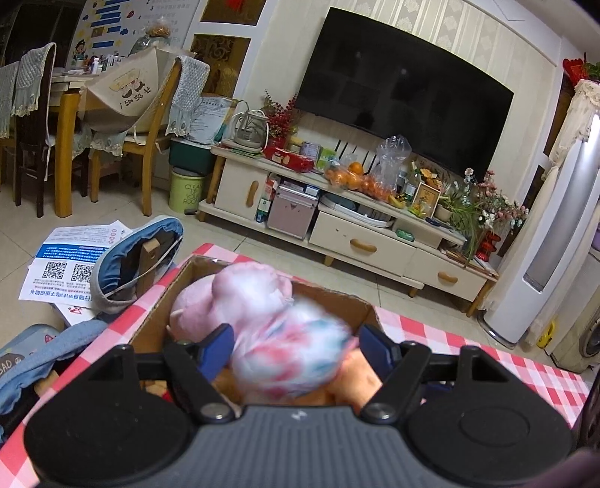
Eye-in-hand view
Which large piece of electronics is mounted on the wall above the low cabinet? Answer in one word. Television
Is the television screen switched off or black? Yes, the television screen is black.
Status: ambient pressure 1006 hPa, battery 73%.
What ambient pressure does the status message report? The reported ambient pressure is 1006 hPa.
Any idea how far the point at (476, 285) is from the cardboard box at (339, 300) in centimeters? 138.6 centimetres
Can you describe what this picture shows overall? A living room is seen from just behind a dark two-jawed gripper, which is over an open box holding pink and multicoloured soft-looking items on a checked cloth. Beyond it are a low cabinet crowded with fruit, flowers and other things, and a large black television on the wall. A table and chairs stand on the left, and a tall pale appliance stands on the right.
